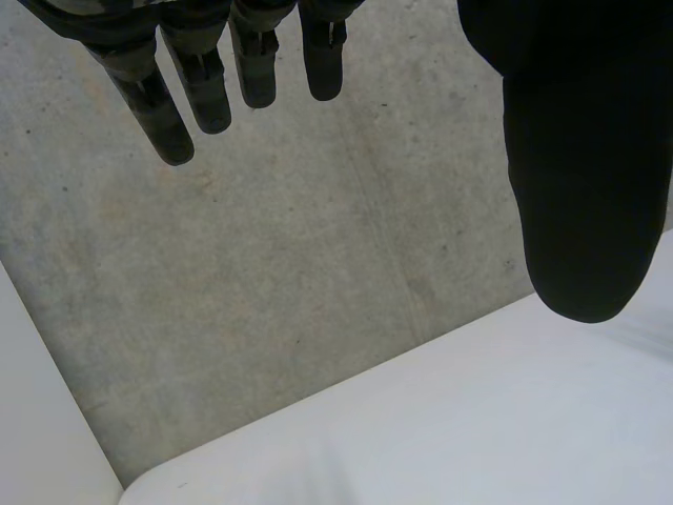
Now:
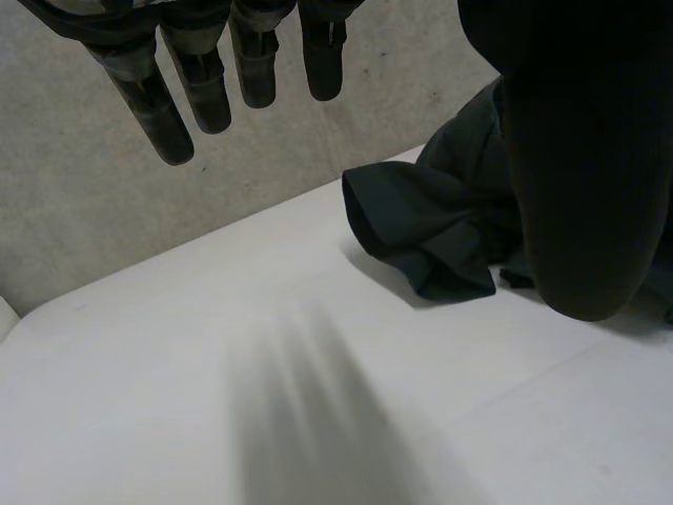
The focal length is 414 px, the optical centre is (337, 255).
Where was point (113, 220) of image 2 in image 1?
[214, 390]
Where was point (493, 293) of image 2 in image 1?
out of view
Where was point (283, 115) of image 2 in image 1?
[370, 290]
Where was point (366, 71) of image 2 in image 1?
[444, 247]
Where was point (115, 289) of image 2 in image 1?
[215, 465]
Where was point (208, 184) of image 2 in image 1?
[301, 355]
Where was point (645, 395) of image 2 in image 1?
out of view
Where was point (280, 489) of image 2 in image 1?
out of view
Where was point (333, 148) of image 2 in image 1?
[416, 317]
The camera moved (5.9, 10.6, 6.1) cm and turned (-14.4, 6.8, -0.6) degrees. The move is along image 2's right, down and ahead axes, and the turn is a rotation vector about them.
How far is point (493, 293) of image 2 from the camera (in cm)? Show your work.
Match in image 1: out of view, so can't triangulate
Depth ≈ 31.8 cm
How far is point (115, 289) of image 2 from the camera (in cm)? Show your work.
Match in image 1: (215, 465)
Lens distortion: small
With the camera's turn undone = (215, 465) rotated by (14.4, -6.8, 0.6) degrees = (171, 351)
Disparity in y = 351 − 289 = 62 px
Pixels from centre = 351 − 255 = 96 px
Depth = (focal length × move down − pixels from centre × move ahead) / disparity = (414 × 10.6 − 96 × 6.1) / 62 = (4388.4 − 585.6) / 62 = 3802.8 / 62 = 61.3 cm
